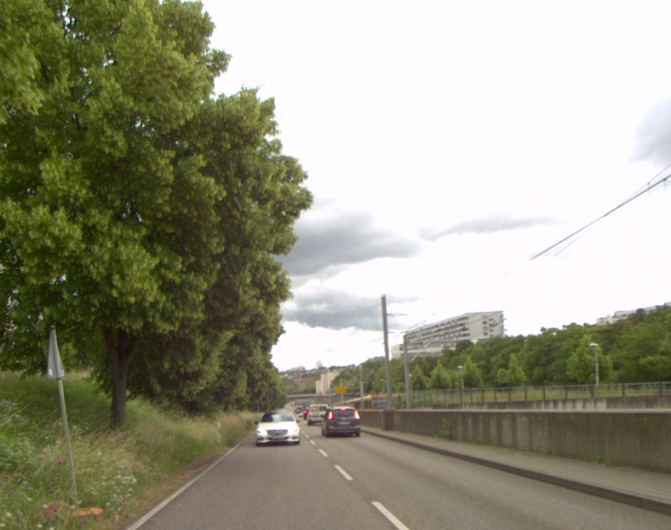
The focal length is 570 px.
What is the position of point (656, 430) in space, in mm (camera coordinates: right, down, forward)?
(5360, 2803, 9941)

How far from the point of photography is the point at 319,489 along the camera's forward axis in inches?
432

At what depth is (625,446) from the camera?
1066cm

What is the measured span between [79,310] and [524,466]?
1050 centimetres

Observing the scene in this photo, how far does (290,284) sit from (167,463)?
6.05 metres

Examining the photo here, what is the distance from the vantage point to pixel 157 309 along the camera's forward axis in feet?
43.1

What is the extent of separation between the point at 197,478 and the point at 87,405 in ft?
25.8

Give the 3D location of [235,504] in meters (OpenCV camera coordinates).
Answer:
(-1.77, 4.12, 9.30)

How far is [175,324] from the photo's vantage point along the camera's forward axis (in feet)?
44.0

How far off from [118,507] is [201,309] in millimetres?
6440

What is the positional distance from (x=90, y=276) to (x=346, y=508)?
23.4 ft

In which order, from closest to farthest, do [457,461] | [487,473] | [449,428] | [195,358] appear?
[487,473]
[195,358]
[457,461]
[449,428]

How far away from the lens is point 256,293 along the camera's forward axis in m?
14.7

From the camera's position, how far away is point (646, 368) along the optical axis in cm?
7270

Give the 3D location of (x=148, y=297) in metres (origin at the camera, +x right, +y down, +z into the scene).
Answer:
(-4.07, 0.65, 12.16)

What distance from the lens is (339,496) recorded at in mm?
9991

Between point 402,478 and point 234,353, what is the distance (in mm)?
17443

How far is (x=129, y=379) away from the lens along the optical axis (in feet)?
61.8

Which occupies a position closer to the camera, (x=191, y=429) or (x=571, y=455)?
(x=571, y=455)

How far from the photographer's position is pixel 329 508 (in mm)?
8808

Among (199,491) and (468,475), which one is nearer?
(199,491)

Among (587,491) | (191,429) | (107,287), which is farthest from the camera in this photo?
(191,429)

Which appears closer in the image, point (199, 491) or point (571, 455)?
point (199, 491)
